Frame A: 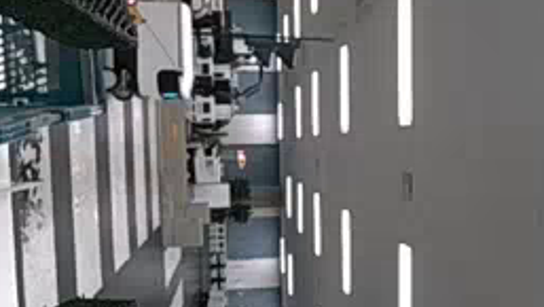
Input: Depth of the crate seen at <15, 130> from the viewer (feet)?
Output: 1.1 feet.
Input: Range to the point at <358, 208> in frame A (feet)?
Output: 19.8 feet.
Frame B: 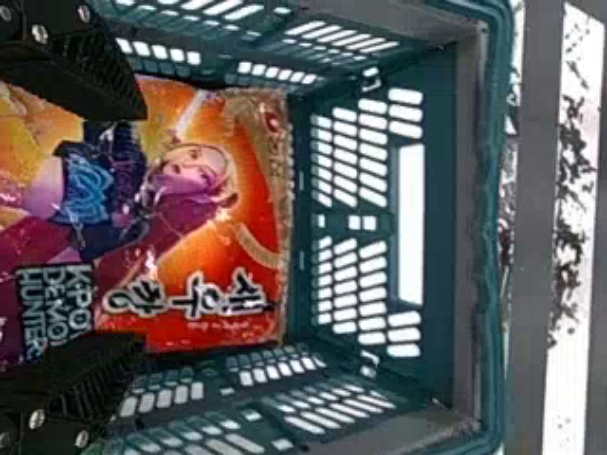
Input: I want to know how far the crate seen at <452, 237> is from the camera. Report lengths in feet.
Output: 0.7 feet.
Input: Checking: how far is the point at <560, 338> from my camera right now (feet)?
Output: 6.6 feet.
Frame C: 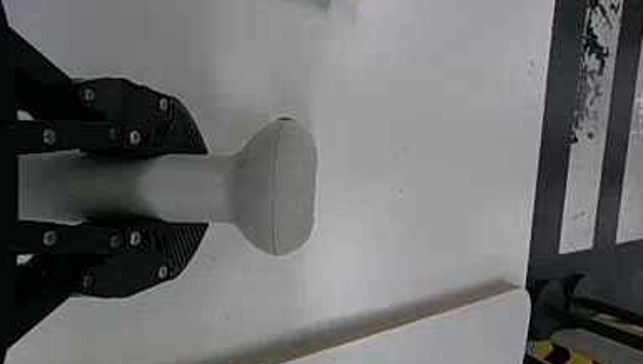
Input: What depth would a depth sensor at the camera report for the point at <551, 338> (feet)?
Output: 6.4 feet.
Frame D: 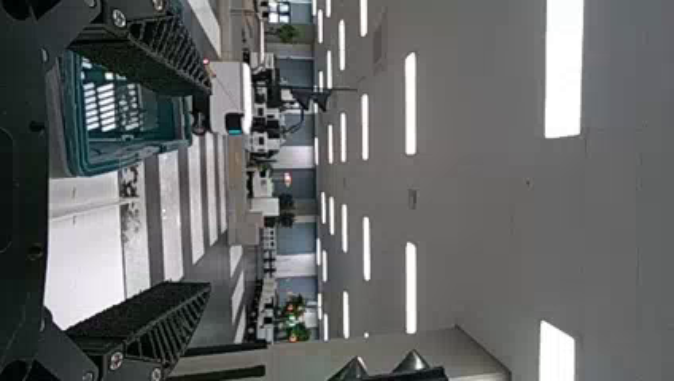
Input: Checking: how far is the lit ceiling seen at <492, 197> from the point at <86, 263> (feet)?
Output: 9.0 feet.
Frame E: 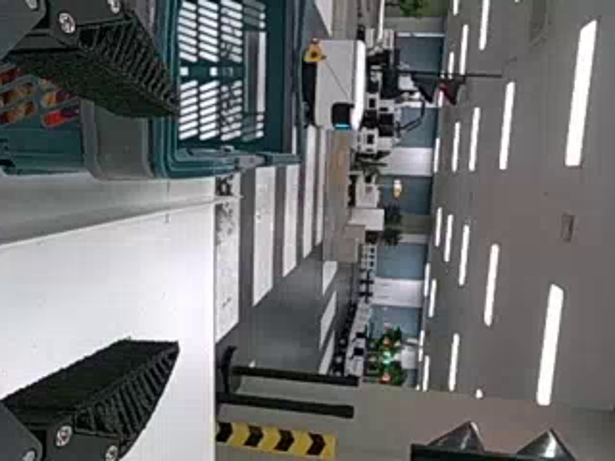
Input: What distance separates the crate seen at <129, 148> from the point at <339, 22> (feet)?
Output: 22.7 feet.
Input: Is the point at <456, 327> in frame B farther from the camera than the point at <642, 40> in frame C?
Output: No.
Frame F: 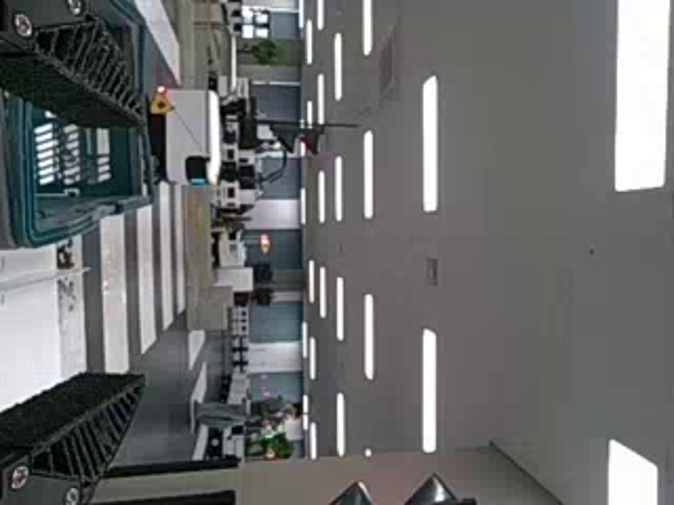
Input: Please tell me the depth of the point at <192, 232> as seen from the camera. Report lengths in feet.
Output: 22.0 feet.
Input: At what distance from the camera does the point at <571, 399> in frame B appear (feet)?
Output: 6.9 feet.
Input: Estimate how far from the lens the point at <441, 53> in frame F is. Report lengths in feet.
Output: 13.7 feet.
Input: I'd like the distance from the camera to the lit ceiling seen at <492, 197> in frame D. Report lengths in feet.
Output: 9.0 feet.
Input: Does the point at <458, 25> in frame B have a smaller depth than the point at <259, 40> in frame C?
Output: Yes.
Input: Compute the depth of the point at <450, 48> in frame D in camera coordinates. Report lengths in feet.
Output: 11.0 feet.
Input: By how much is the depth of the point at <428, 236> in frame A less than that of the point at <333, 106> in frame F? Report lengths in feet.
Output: 17.5 feet.
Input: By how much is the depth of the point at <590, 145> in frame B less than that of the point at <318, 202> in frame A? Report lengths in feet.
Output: 21.4 feet.
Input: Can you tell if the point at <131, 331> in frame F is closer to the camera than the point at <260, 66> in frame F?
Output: Yes.
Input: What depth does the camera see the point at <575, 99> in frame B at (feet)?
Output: 6.6 feet.
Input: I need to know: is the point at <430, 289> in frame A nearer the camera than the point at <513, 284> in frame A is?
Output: No.
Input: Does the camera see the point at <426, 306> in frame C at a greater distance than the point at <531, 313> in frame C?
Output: No.
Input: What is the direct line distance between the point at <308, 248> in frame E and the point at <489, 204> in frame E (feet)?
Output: 11.1 feet.
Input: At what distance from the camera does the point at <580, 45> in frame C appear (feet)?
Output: 6.2 feet.
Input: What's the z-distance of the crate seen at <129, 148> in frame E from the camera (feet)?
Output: 0.7 feet.
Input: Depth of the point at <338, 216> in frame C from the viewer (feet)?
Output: 0.9 feet.
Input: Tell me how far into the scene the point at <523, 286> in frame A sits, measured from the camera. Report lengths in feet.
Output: 8.3 feet.
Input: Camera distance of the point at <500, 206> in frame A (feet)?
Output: 9.1 feet.
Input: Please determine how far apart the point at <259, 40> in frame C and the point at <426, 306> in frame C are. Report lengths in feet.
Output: 0.9 feet.
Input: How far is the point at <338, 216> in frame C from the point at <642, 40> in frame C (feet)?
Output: 9.7 feet.
